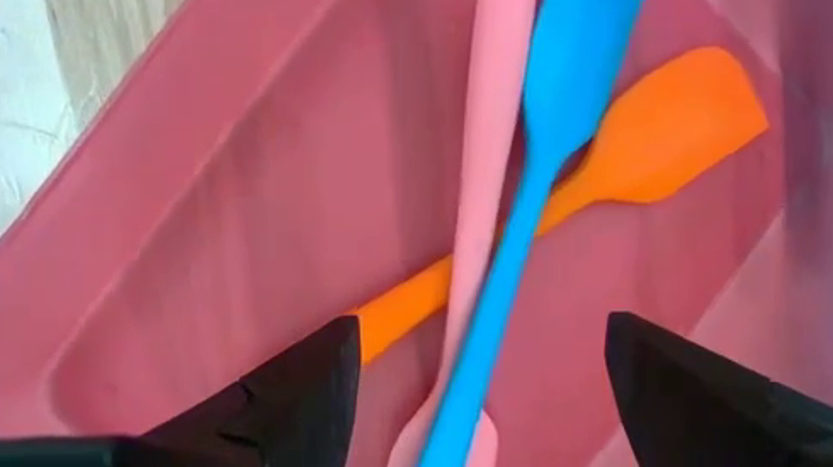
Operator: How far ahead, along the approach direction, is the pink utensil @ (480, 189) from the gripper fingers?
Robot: 6.9 cm
